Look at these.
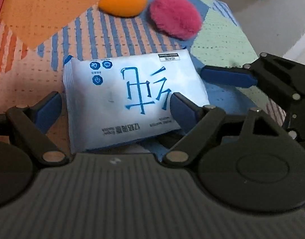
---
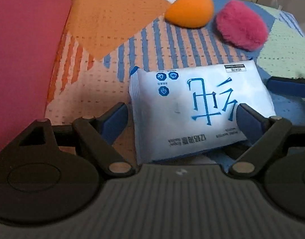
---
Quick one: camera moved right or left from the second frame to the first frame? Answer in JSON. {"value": "right"}
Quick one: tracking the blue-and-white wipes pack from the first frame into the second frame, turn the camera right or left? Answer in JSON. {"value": "right"}
